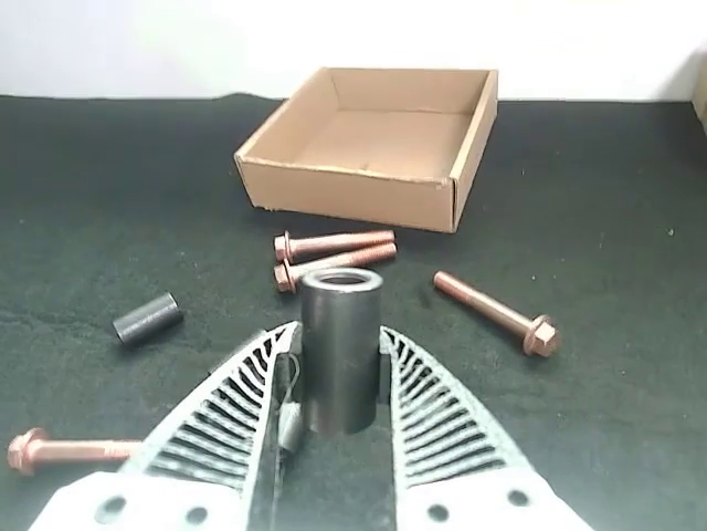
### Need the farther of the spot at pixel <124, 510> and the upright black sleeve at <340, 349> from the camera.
the upright black sleeve at <340, 349>

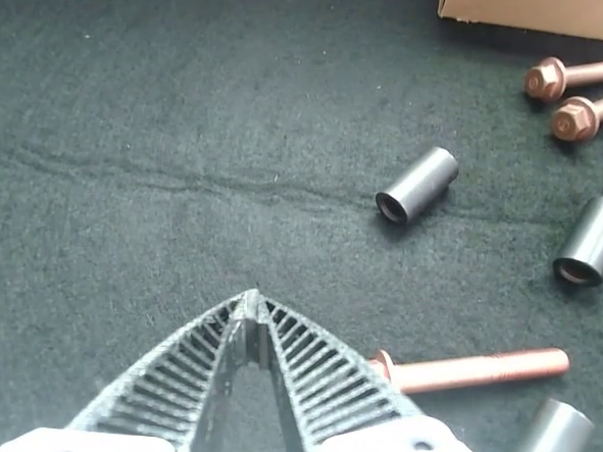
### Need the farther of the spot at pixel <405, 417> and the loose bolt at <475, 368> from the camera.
the loose bolt at <475, 368>

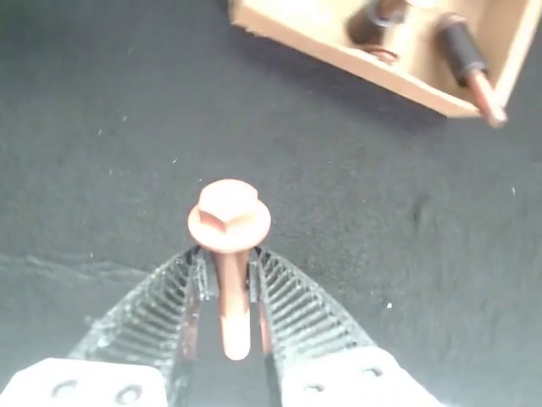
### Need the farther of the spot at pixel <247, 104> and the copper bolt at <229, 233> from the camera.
the spot at pixel <247, 104>

